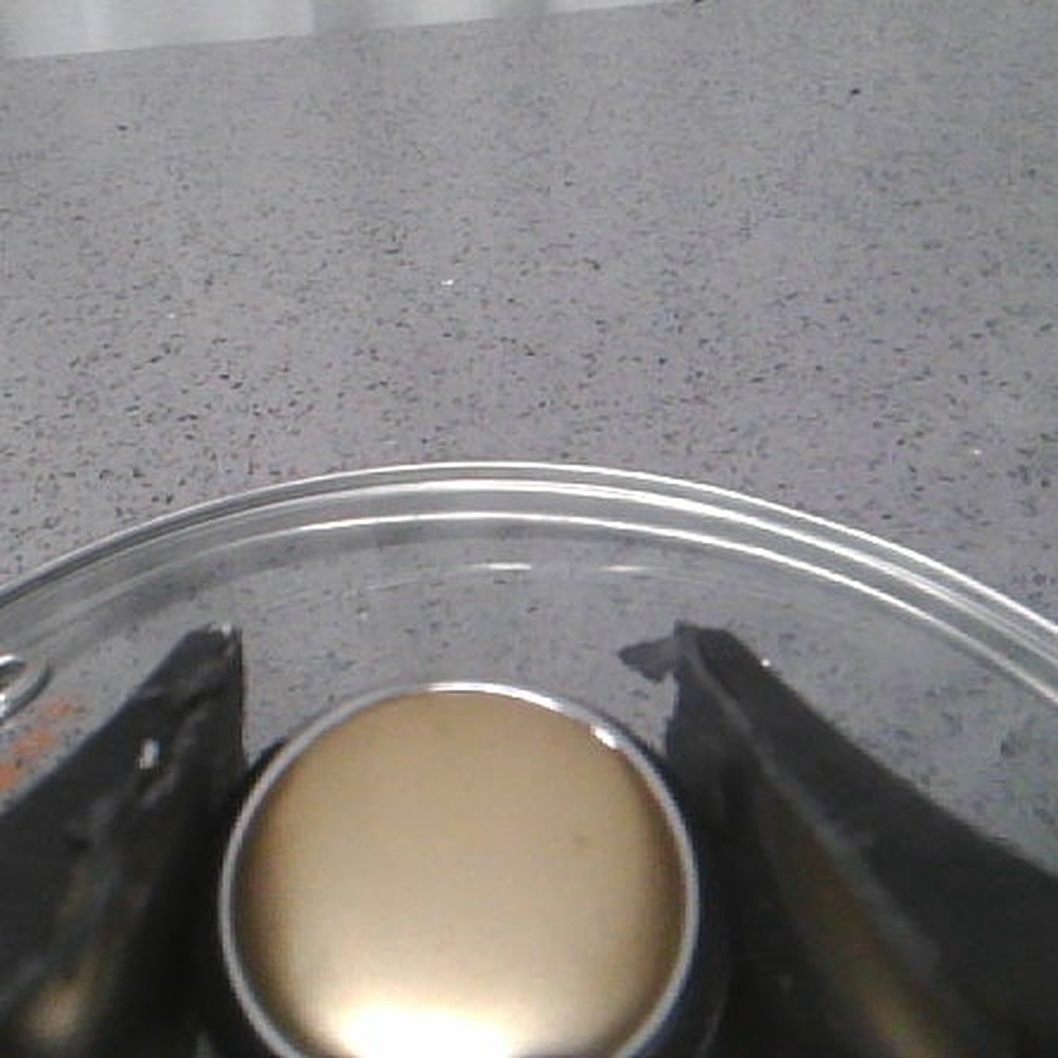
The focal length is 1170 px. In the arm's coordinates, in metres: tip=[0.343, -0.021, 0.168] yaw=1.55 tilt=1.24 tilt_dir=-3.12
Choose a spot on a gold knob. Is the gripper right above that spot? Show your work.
Gold knob: pixel (463, 878)
Spot straight below the gripper: (452, 774)
Offset right in the image ≈ 0.001 m
Offset up in the image ≈ -0.018 m
Image right, in the arm's axes = (cos(yaw), sin(yaw)) = (cos(1.55), sin(1.55)) = (0.021, 1.000)
Image up, in the arm's axes = (-sin(yaw), cos(yaw)) = (-1.000, 0.021)
Move = offset right × image right + offset up × image up = 0.001 × (0.021, 1.000) + (-0.018) × (-1.000, 0.021) = (0.018, 0.001) m
Target = tip + move = (0.343, -0.021) + (0.018, 0.001) = (0.361, -0.020) m
Distance to move = √(0.018² + 0.001²) = 0.018 m
Lined up (within 0.02 m)? 0.018 < 0.02, so yes
